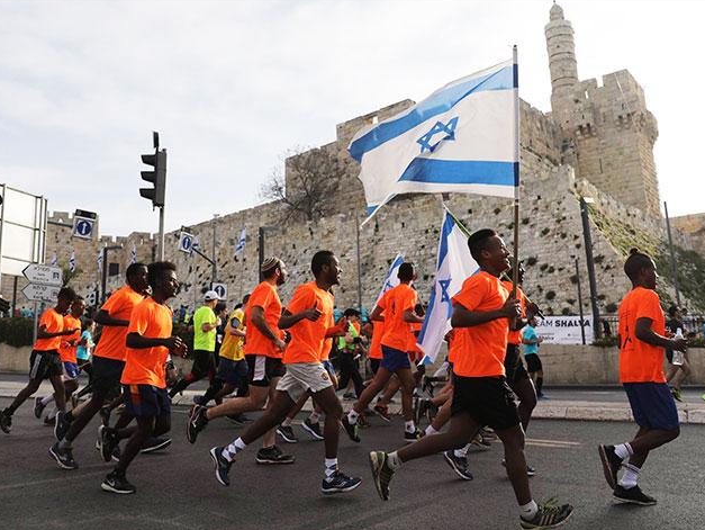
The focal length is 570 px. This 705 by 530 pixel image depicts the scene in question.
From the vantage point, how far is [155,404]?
425 cm

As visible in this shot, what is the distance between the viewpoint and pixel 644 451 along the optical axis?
3.73 m

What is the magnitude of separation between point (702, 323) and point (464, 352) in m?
13.9

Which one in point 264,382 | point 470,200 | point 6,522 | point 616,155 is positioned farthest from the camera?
point 616,155

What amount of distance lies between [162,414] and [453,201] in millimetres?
23011

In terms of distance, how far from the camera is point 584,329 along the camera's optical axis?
14.7 meters

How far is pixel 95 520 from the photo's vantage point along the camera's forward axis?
348 centimetres

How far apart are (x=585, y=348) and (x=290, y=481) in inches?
470

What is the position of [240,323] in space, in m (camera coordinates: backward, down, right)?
(-7.57, 0.77, -1.48)

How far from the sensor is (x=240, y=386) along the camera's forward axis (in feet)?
25.8

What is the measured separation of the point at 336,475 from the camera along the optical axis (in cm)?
397

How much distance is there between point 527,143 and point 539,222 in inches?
561

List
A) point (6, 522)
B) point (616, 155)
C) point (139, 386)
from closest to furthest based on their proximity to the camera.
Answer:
point (6, 522) < point (139, 386) < point (616, 155)

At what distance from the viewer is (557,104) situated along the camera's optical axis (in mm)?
39797

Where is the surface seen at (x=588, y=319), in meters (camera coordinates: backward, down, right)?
(-14.90, 1.40, 6.13)

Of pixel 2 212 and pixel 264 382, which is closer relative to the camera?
pixel 264 382

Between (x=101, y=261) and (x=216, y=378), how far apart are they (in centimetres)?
3210

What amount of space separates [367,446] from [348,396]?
4846mm

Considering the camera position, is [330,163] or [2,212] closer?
[2,212]

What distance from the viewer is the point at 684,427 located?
6.44 m

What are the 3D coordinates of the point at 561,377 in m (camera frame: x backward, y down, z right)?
(-14.64, 2.87, 5.33)

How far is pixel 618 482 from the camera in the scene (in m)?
3.80

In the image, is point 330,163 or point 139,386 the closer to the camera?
point 139,386
